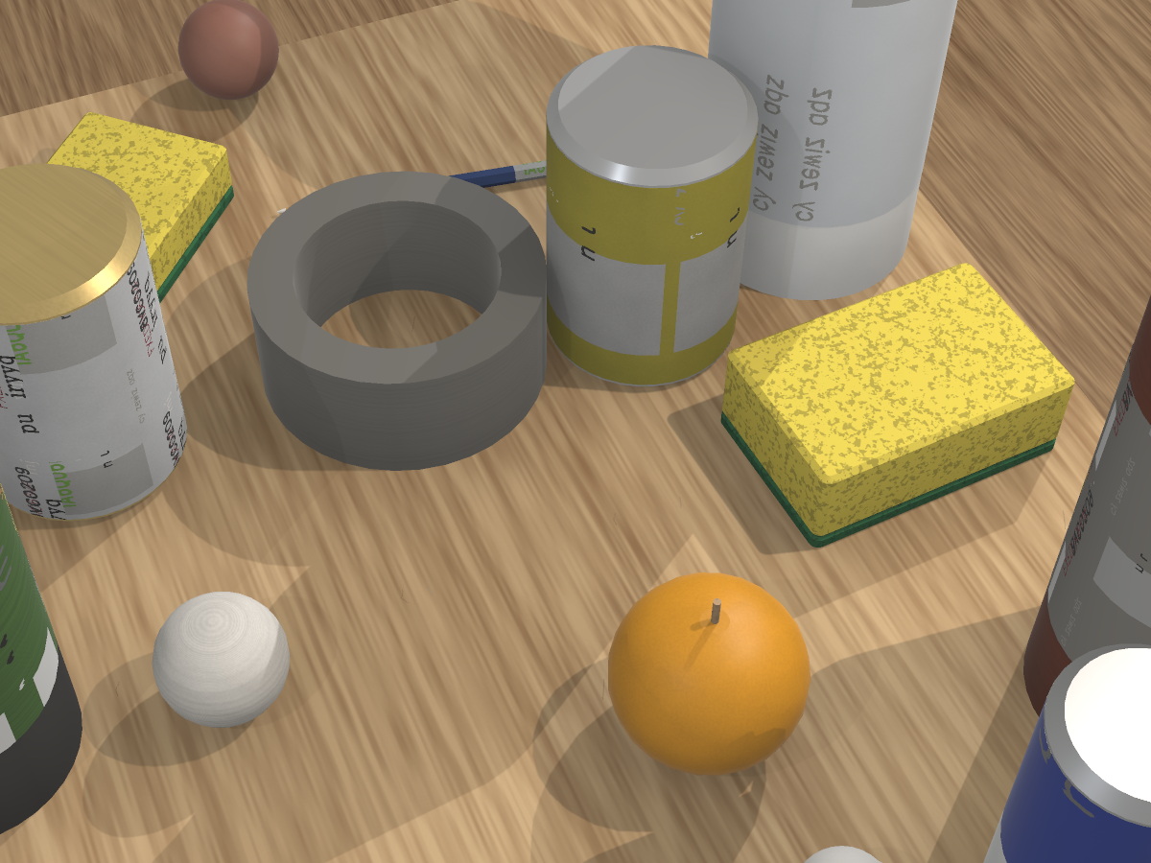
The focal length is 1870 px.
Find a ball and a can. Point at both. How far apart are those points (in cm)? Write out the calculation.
Ball: pixel (221, 659), depth ~ 58.4 cm
Can: pixel (646, 212), depth ~ 63.9 cm
Offset across the image ~ 19.9 cm
Depth offset = 63.9 - 58.4 = 5.5 cm
Distance = sqrt(offset across the image**2 + depth offset**2) = sqrt(19.9**2 + 5.5**2) = 20.6 cm
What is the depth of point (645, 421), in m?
0.702
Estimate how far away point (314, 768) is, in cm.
60.5
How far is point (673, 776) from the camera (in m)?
0.605
